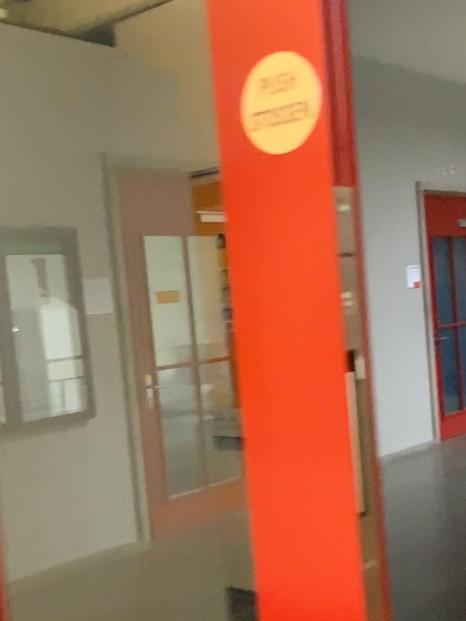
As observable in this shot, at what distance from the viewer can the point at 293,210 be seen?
21.8 inches

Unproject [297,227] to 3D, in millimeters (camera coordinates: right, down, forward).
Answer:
(40, -51, 555)

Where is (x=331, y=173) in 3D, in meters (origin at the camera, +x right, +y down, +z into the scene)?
(0.06, -0.08, 0.55)

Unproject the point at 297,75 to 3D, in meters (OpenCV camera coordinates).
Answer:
(0.04, -0.14, 0.55)

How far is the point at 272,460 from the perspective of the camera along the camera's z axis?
59cm

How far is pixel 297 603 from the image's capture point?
22.4 inches

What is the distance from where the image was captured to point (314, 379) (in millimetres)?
545

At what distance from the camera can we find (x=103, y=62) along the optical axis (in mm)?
1413

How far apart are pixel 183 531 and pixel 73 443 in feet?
0.90

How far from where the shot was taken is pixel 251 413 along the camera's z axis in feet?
1.95

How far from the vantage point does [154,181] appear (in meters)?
1.48

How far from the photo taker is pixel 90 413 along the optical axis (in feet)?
4.47

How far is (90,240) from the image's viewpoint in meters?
1.38

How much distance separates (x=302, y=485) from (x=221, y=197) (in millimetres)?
197
